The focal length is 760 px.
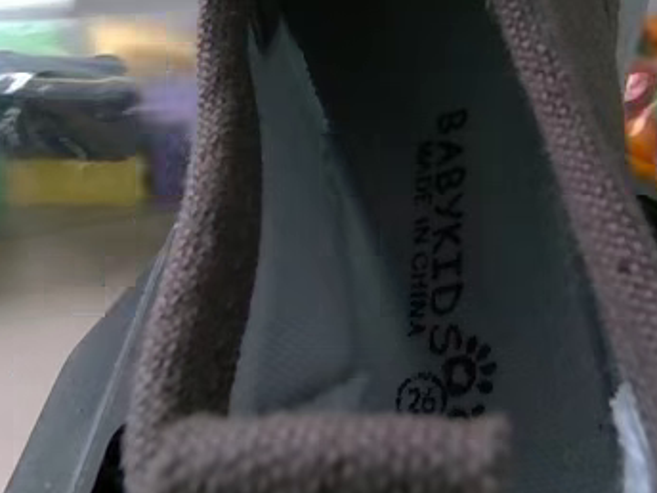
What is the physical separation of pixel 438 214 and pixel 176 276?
6.2cm

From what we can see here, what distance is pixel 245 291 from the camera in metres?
0.065

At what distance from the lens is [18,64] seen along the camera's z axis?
370 millimetres

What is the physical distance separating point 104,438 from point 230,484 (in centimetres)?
1.3

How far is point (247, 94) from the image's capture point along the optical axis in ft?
0.217

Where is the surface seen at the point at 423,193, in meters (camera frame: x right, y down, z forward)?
(0.015, -0.008, 0.119)

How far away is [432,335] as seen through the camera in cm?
10.9

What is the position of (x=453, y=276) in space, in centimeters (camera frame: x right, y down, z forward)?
(1.9, 0.4, 11.2)

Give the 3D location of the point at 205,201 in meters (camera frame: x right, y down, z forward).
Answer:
(-0.010, -0.004, 0.063)

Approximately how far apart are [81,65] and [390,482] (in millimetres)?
360

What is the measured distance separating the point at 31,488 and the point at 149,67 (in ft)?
1.175

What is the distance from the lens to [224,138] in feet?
0.210

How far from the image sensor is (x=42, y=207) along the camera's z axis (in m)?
0.382

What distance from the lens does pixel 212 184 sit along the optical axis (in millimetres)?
63

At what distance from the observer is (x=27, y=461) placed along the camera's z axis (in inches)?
2.65

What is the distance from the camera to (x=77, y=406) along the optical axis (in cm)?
6.9
